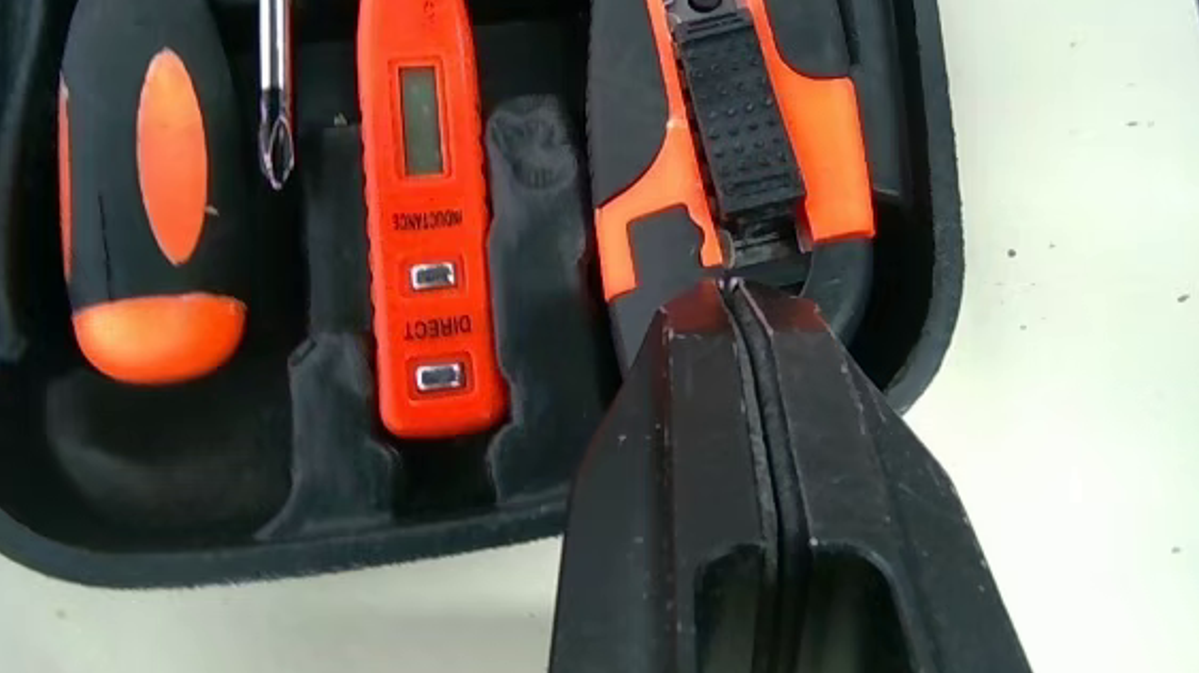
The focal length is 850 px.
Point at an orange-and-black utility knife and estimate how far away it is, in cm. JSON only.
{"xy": [712, 50], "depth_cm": 11.7}
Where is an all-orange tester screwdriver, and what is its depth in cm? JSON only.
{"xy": [416, 158], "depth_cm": 12.0}
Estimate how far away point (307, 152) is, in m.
0.126
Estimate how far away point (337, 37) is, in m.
0.134
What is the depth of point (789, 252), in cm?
11.2
